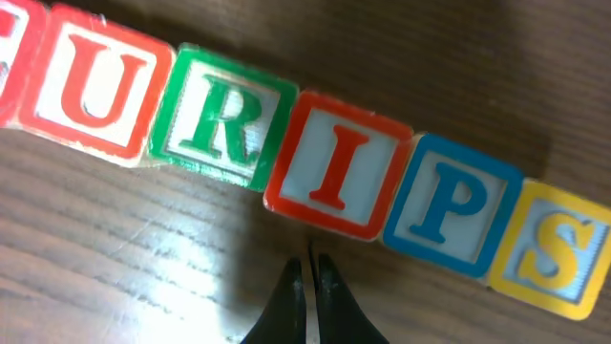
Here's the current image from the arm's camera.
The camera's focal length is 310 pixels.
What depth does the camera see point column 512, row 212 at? Approximately 0.077 meters
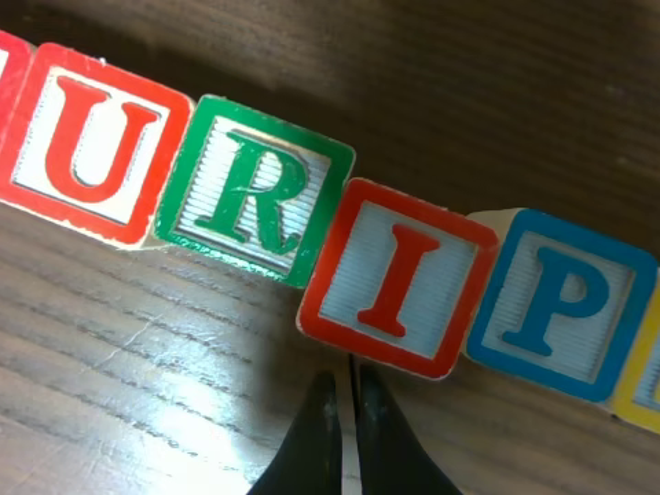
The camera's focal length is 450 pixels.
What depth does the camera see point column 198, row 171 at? Approximately 0.080 meters
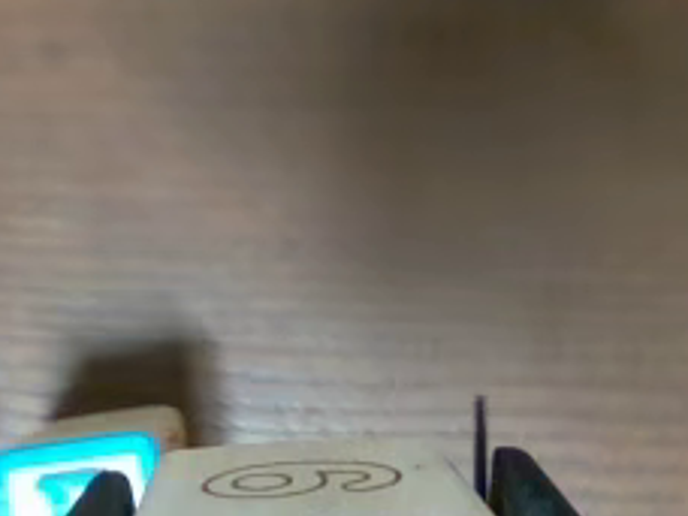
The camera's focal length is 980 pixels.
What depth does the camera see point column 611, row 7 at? Approximately 0.201 meters
